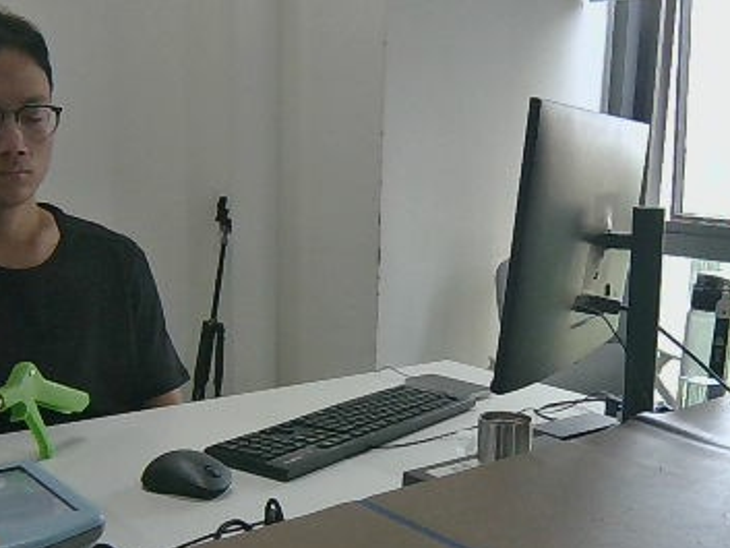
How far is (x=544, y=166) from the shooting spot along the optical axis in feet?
3.457

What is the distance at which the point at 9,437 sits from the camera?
1.215m

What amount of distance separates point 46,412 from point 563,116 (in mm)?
753

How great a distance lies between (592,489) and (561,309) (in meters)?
0.353

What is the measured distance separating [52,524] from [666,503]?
0.565 m

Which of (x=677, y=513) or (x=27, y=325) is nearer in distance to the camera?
(x=677, y=513)

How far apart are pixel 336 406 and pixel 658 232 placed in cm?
50.5

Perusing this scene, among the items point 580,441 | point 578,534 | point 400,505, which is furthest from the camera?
point 580,441

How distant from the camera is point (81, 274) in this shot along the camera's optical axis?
4.540 ft

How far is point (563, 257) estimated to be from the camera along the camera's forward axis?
113.8cm

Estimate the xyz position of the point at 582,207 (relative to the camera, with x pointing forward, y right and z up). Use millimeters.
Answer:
(1163, 264, 81)

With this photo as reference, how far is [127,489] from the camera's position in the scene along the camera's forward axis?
3.479 ft

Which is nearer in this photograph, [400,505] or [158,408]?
[400,505]

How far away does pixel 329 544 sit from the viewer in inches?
28.13

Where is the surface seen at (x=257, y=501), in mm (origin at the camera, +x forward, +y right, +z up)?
(1035, -116, -245)

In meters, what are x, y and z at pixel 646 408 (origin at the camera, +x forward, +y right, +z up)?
(1.250, 0.375, -0.178)

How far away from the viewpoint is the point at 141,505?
39.84 inches

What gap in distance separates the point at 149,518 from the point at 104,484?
0.384 ft

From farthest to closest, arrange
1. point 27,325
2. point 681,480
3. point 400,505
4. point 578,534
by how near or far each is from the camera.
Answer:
point 27,325
point 681,480
point 400,505
point 578,534

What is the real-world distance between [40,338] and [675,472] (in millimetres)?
856

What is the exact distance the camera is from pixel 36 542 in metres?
0.872

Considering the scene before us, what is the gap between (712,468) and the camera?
35.68 inches

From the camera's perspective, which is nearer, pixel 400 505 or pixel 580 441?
pixel 400 505
